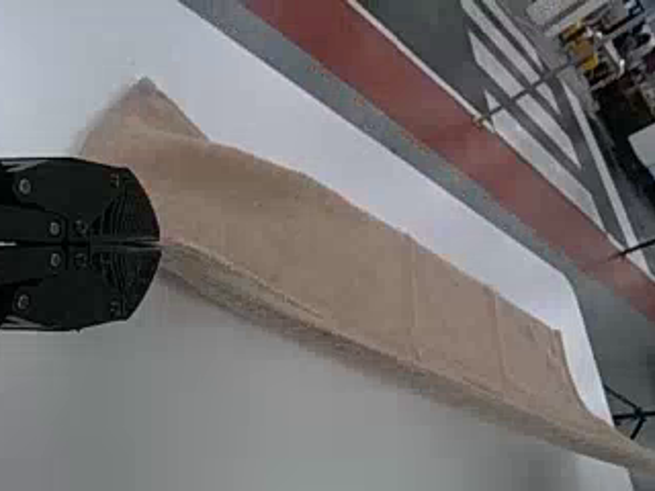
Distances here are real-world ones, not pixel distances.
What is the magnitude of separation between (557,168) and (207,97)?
506.6 cm

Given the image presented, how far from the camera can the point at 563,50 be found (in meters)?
7.779

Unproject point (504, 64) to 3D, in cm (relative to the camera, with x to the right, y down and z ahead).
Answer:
(203.3, -209.1, 516.8)

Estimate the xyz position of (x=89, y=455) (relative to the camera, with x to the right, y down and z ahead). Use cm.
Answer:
(-14.7, 12.9, 26.4)

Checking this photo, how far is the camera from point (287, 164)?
502 mm

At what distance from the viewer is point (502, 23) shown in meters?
6.069

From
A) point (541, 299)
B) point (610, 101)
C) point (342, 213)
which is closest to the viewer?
point (342, 213)

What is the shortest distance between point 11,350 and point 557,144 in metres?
5.889

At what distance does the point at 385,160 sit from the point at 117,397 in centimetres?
49.2

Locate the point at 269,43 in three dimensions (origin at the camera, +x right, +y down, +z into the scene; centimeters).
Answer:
(-27.6, -94.7, 205.8)

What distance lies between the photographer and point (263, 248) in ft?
1.382

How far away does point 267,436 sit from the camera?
35.1cm

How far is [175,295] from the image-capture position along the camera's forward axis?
1.114ft

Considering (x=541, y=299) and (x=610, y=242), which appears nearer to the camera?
(x=541, y=299)

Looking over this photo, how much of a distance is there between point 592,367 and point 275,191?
0.769 metres

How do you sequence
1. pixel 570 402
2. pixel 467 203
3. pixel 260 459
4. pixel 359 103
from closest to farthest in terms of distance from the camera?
1. pixel 260 459
2. pixel 570 402
3. pixel 359 103
4. pixel 467 203

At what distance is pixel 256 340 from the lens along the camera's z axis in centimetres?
37.5

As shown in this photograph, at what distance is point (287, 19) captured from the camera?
2269mm

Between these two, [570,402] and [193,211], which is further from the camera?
[570,402]

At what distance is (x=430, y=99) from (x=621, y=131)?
6.284 m

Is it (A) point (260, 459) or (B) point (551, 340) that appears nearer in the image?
(A) point (260, 459)

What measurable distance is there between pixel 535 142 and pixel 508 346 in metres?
4.512

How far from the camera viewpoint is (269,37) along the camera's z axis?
207.9 cm
